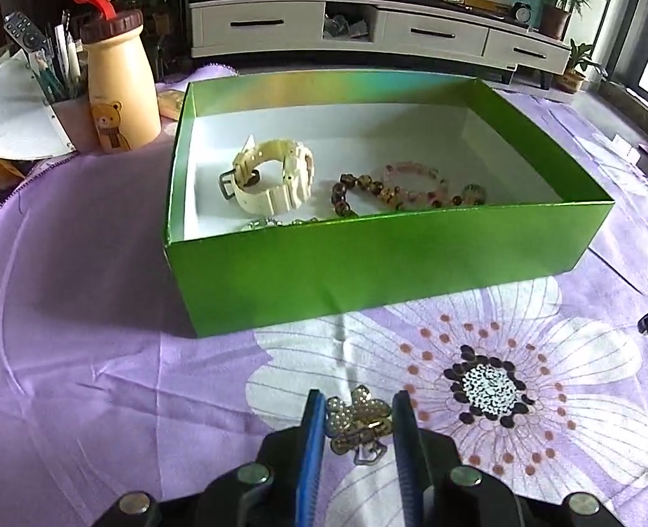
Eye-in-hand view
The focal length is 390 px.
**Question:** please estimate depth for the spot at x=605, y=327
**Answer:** 227 millimeters

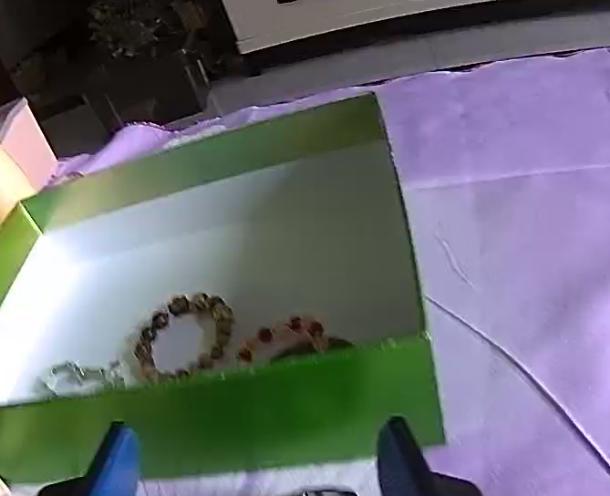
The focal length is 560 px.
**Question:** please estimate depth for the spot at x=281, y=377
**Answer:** 192 millimeters

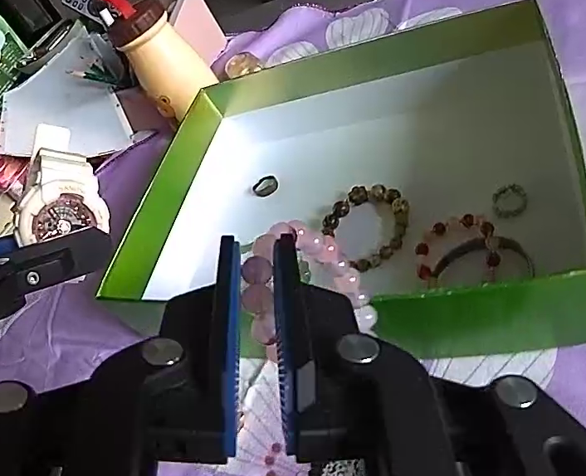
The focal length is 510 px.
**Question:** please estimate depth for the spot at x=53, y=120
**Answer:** 532 millimeters

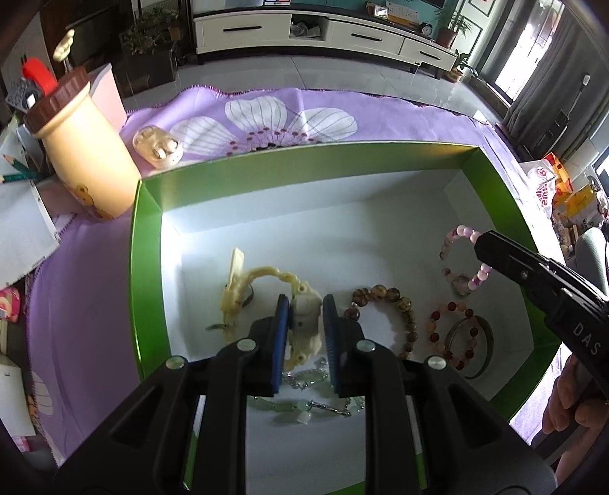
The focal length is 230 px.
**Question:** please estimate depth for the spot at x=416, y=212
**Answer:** 204 millimeters

